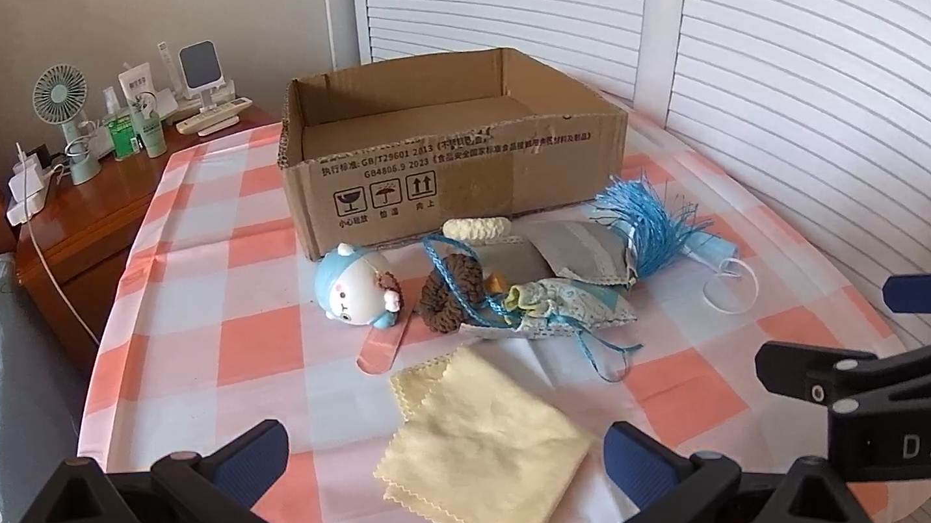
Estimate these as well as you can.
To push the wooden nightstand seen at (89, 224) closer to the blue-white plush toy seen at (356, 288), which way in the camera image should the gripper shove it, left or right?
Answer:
right
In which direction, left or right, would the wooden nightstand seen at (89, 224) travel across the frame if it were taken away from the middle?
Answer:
left
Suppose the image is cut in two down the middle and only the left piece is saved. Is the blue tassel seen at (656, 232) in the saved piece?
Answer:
no
